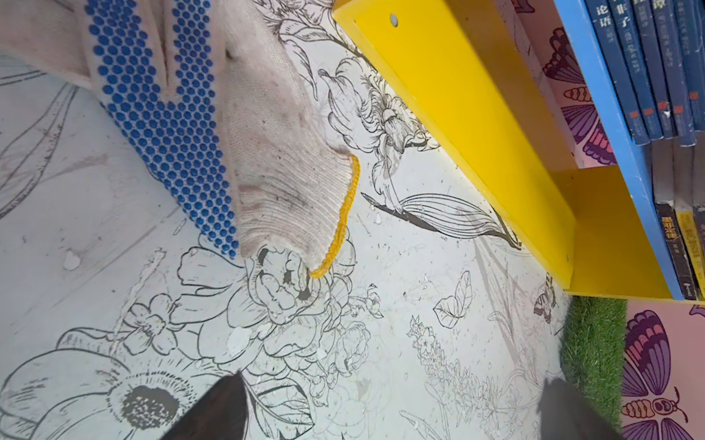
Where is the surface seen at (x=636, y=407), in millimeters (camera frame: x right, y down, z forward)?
(534, 327, 710)

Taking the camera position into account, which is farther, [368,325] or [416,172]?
[416,172]

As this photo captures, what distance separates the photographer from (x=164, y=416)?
0.608 feet

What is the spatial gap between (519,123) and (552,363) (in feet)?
0.981

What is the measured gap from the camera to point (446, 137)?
0.332 metres

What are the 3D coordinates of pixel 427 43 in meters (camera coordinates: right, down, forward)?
(0.064, -0.142, 0.315)

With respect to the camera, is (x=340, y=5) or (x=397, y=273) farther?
(x=397, y=273)

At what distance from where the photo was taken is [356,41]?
10.60 inches

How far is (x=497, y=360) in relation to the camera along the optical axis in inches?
15.69

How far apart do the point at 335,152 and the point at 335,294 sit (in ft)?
0.276

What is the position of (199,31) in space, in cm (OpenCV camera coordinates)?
(-7.2, -8.4, 18.5)

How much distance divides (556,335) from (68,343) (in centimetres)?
53.6

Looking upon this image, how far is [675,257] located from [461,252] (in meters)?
0.238

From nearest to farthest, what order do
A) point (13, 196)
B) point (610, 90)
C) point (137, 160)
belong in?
point (13, 196)
point (137, 160)
point (610, 90)

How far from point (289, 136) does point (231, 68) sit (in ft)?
0.146

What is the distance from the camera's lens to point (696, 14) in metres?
0.190

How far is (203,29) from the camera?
185mm

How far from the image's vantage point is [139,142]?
0.170 meters

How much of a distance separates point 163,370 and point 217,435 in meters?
0.112

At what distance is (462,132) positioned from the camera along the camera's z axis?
35.0 cm

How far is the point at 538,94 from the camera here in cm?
50.0

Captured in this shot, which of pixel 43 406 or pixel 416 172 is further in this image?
pixel 416 172

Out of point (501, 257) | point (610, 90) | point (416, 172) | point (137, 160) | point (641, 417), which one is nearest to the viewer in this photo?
point (137, 160)
